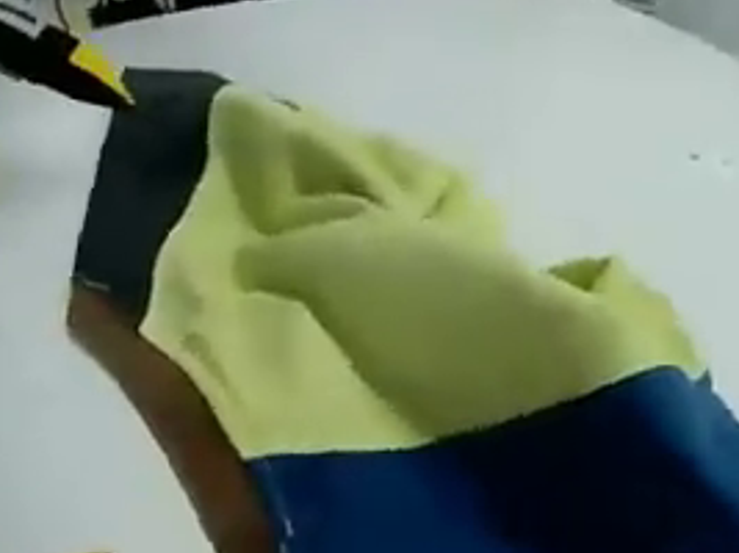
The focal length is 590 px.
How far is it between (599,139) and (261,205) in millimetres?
297

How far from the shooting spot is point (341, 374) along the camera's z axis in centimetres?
19.9

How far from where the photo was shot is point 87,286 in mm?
243

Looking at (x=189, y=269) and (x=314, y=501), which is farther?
(x=189, y=269)

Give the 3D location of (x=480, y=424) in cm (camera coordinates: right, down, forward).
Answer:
(3.2, 4.3, 16.5)

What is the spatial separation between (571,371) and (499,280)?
3.4 cm

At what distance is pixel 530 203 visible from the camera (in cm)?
33.9

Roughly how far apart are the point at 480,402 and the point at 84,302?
17.5 centimetres

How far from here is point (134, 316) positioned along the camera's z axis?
0.761ft

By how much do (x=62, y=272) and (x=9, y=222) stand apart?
0.063 m

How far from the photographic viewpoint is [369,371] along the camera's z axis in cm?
19.4

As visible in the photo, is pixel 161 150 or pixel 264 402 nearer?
pixel 264 402

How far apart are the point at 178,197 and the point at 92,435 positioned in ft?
0.434

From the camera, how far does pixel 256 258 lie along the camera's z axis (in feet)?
0.791

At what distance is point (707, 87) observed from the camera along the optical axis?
63.4 cm

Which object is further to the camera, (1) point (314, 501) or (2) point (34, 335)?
(2) point (34, 335)

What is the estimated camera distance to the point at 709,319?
27.9 cm

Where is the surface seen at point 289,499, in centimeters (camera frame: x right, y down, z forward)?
(-2.5, 6.9, 17.1)

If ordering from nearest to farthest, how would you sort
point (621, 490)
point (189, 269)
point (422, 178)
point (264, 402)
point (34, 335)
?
point (621, 490) → point (264, 402) → point (34, 335) → point (189, 269) → point (422, 178)

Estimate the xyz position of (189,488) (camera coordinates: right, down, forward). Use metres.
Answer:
(-0.060, 0.070, 0.179)

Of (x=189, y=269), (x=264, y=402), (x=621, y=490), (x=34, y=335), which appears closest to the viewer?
(x=621, y=490)

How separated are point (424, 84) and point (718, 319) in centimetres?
29.6

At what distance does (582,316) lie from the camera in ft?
0.479
